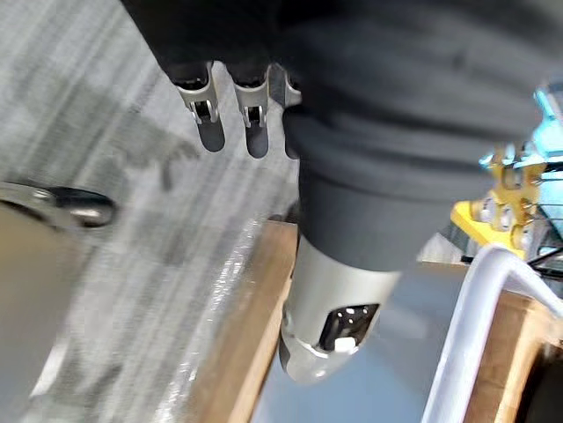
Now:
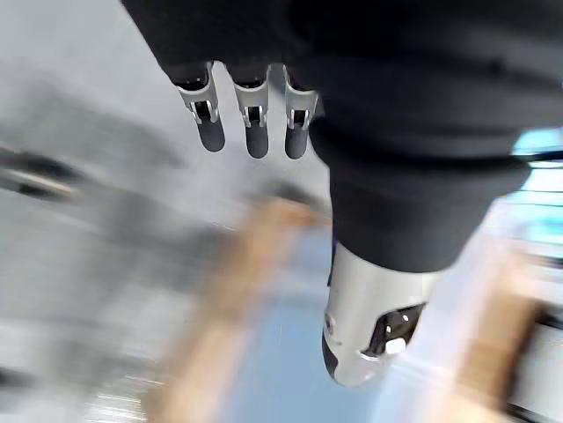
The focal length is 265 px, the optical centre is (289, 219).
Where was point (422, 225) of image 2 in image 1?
moved
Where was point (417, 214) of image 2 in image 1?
moved
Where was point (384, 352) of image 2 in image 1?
on the gripper
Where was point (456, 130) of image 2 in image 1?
on the gripper
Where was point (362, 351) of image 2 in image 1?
on the gripper
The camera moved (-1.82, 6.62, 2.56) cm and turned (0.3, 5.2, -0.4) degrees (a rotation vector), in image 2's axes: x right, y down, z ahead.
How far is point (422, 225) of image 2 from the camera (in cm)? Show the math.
Match in image 1: it moved, so can't triangulate
Estimated depth ≈ 7.5 cm
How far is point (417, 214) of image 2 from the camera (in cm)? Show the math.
Match in image 1: it moved, so can't triangulate
Estimated depth ≈ 7.4 cm
